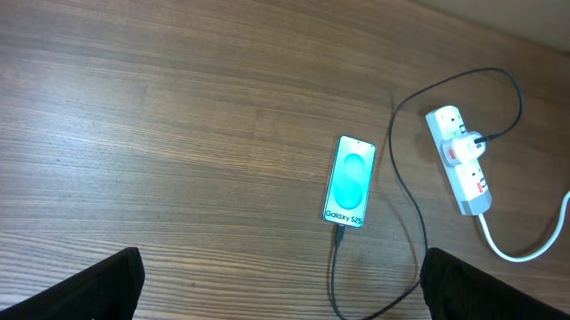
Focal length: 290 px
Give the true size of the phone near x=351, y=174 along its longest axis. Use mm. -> That's around 145 mm.
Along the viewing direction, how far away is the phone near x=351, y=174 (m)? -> The camera is 0.483 m from the phone near x=351, y=174.
